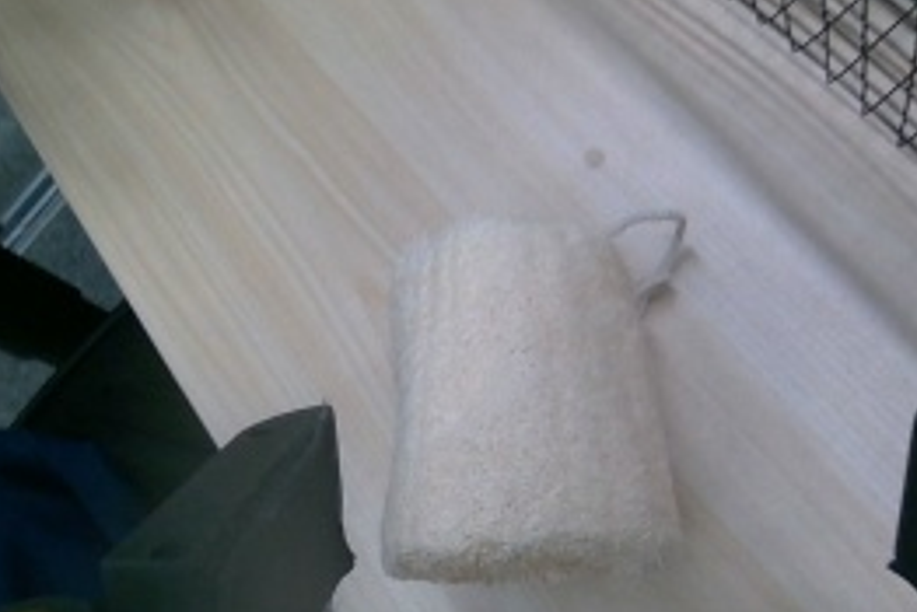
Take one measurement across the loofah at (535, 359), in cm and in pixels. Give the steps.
Actual size ≈ 7.4 cm
Endpoints: (530, 570), (539, 224)
Size in pixels = sqrt((539 - 530)^2 + (570 - 224)^2) = 346 px
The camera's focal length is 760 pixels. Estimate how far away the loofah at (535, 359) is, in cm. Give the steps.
Depth = focal length * actual size / size in pixels = 760 * 7.4 / 346 = 16.3 cm
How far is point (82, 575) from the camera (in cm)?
30.1
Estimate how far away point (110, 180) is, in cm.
28.6
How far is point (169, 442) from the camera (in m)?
0.35
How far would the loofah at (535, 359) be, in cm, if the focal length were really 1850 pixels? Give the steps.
Depth = focal length * actual size / size in pixels = 1850 * 7.4 / 346 = 39.6 cm
